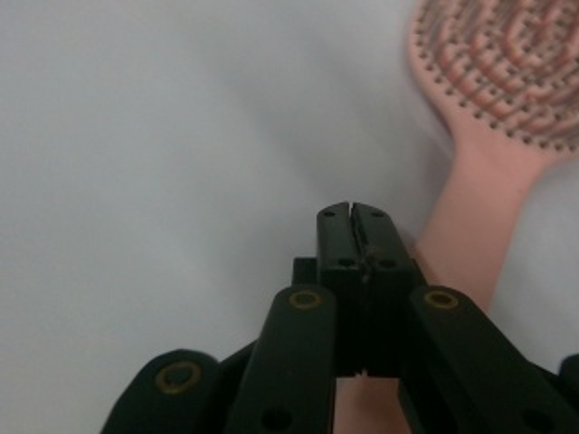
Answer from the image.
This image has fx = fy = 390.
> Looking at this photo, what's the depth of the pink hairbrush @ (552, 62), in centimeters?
Roughly 11.6 centimeters.
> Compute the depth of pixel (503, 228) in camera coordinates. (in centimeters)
Roughly 8.6 centimeters.
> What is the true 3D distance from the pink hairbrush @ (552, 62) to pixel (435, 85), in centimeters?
Roughly 4.8 centimeters.
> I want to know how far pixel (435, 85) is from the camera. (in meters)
Roughly 0.099 meters.
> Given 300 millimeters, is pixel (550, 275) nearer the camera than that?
Yes.
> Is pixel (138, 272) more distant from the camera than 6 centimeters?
Yes.
